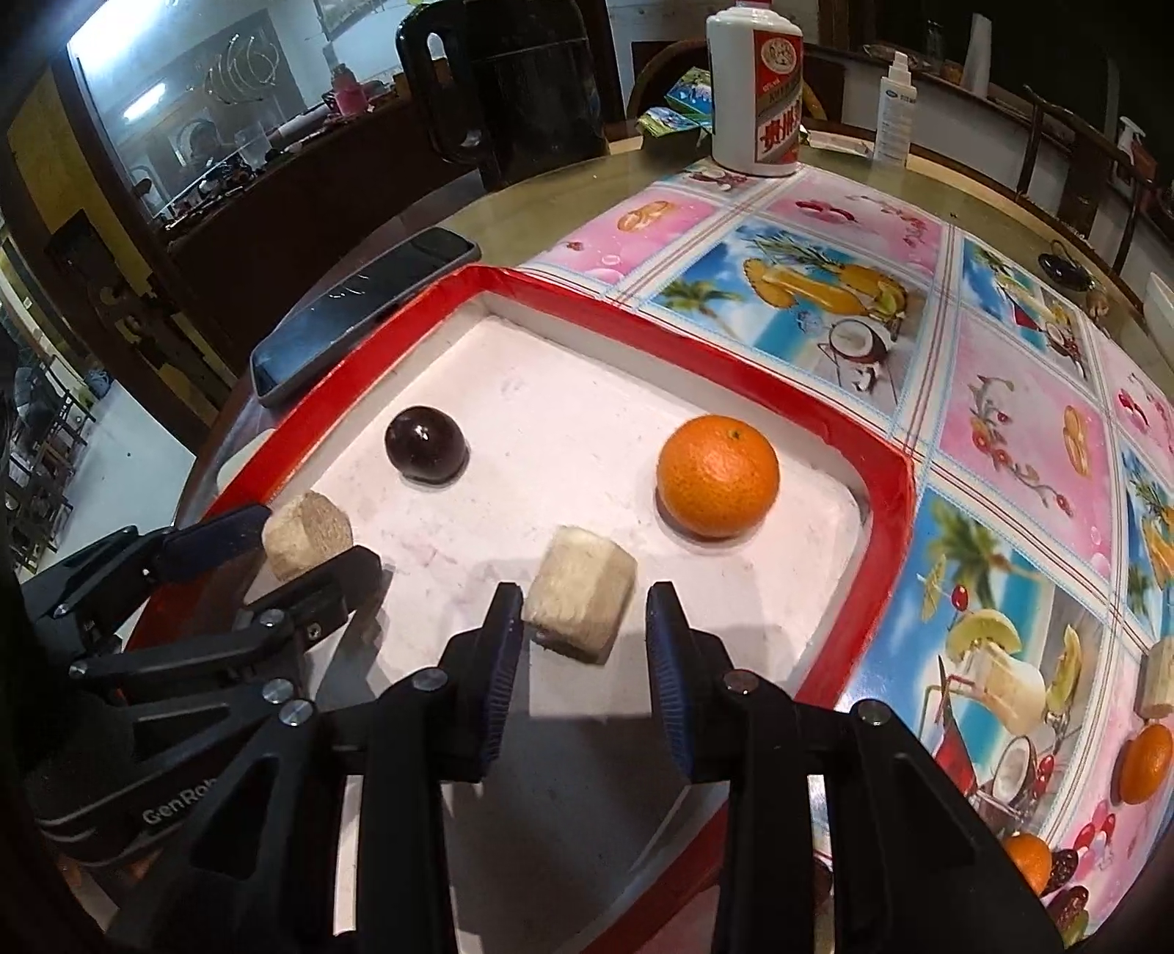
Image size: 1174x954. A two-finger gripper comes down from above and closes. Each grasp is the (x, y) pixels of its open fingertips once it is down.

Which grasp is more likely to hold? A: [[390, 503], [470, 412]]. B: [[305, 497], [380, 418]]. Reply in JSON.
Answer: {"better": "A", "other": "misses"}

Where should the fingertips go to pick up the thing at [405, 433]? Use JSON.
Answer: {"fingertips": [[382, 505], [479, 411]]}

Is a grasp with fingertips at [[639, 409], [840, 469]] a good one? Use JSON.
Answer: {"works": false, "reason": "slips"}

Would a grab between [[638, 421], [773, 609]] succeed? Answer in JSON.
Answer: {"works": true}

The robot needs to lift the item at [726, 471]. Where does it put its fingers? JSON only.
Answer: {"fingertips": [[607, 459], [818, 550]]}

